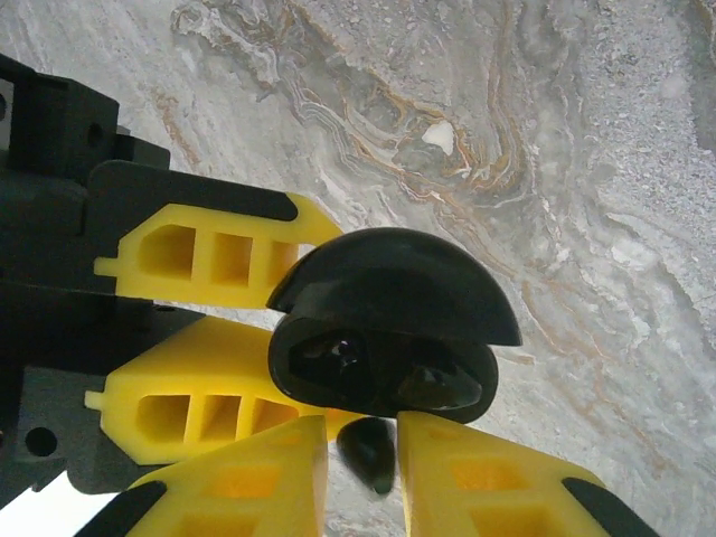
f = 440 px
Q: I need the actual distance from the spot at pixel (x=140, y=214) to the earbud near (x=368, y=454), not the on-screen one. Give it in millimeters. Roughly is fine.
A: 67
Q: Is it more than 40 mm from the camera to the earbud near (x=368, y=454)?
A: Yes
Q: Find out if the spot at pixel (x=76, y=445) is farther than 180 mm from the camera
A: No
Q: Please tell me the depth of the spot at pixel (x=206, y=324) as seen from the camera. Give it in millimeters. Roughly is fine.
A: 120
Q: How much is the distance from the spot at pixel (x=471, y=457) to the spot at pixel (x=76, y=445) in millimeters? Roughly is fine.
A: 77
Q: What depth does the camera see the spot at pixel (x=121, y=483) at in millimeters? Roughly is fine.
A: 90
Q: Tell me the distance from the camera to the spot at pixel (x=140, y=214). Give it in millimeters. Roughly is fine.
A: 82
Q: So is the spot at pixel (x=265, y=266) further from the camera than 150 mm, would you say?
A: No
